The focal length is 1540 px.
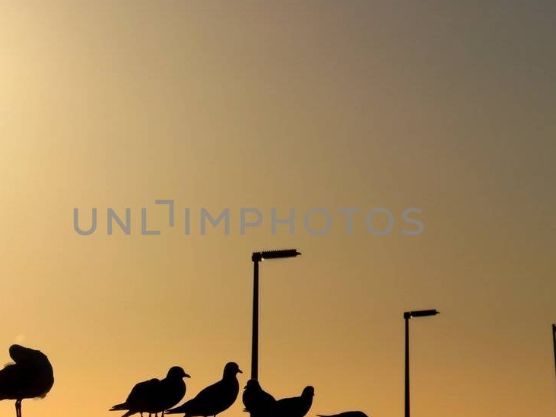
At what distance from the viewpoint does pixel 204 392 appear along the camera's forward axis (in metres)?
13.2

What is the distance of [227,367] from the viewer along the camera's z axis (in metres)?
15.4

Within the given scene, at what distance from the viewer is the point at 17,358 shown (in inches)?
327

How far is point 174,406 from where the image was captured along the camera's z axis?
12.2 metres
